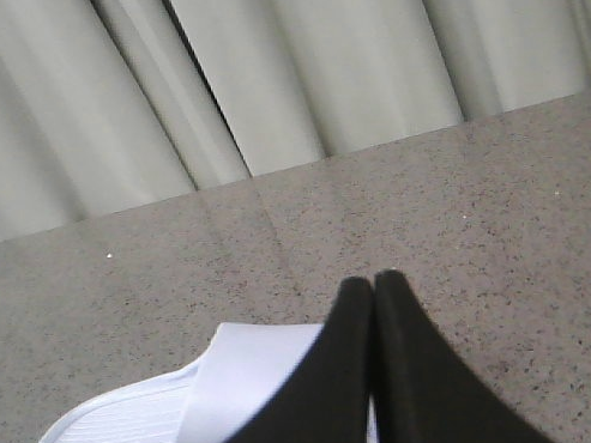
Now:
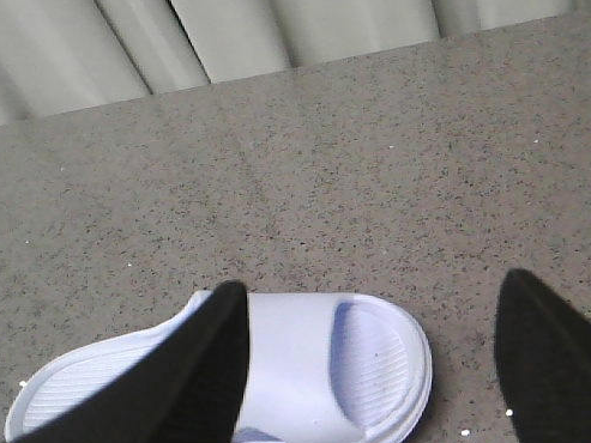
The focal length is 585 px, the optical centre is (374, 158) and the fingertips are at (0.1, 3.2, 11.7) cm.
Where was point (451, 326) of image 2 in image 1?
[474, 357]
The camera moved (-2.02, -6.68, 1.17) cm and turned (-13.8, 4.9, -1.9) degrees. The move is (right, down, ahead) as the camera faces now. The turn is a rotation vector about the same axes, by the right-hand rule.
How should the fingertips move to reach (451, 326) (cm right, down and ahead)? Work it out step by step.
Match in image 1: (474, 357)
Lens distortion: small
Corrected for the turn = (474, 357) rotated by (13.8, -4.9, 1.9) degrees = (415, 210)
Shift in y = 210 - 326 = -116 px
Pixels from centre = 210 - 158 = 52 px
Depth = (focal length * move down - pixels from centre * move ahead) / shift = (585 * (-6.68) - 52 * 1.17) / (-116) = (-3907.8 - 60.84) / (-116) = -3968.64 / (-116) = 34.2 cm
Right of the camera ≈ 4.4 cm
Down from the camera ≈ 9.7 cm
From the fingertips = (right, down, depth) - fingertips = (4.4, 9.7, 34.2) - (0.1, 3.2, 11.7) = (4.3, 6.5, 22.5) cm
If I closed now, would that point be between the fingertips? no
